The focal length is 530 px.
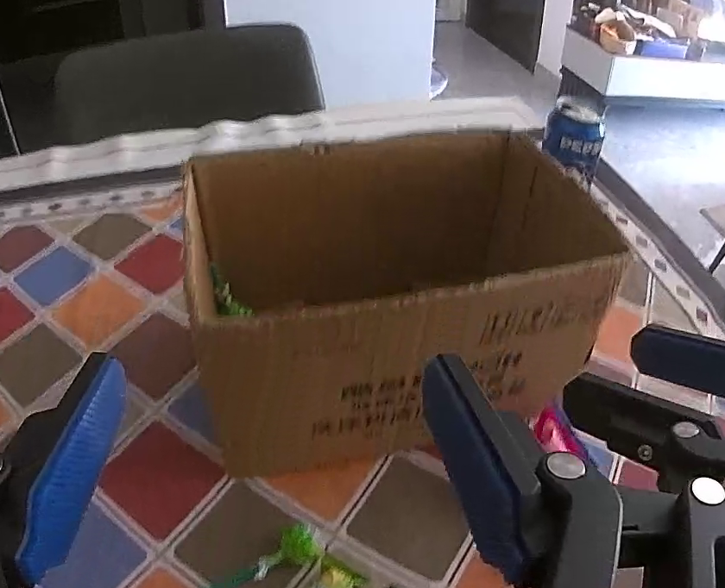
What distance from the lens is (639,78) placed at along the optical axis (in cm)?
203.7

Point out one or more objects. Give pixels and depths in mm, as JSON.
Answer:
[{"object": "small yellow-green packet", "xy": [324, 583], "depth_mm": 258}, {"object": "open cardboard box", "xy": [393, 320], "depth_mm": 230}]

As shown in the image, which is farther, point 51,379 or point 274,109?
point 274,109

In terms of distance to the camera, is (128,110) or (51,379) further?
(128,110)

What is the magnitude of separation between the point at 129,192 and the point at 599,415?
521mm

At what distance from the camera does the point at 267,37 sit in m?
0.637

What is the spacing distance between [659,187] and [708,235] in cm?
31.7

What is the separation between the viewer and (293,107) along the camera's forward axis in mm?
676

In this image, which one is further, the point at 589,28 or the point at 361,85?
the point at 589,28

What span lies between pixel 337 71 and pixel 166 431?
1.269 meters

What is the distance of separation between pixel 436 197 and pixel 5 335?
1.192 ft

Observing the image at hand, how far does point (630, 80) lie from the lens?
2.043 m

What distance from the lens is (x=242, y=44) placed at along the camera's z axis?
63.1cm

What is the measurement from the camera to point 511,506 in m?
0.076

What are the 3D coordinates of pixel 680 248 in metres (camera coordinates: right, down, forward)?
(0.344, -0.036, 0.494)

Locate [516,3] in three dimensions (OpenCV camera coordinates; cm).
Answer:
(102.5, -173.4, 283.7)

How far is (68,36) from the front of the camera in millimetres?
2536

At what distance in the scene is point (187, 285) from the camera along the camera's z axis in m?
0.223
